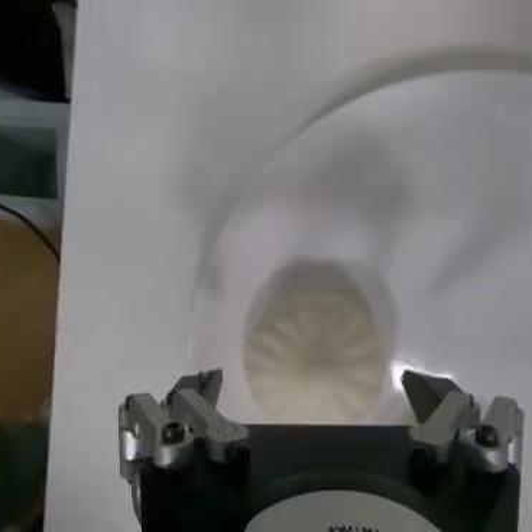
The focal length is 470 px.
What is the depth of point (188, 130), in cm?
28.9
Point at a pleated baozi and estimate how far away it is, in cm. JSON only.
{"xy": [318, 346], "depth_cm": 23.7}
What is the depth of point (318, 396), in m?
0.233
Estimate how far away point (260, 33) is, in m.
0.282
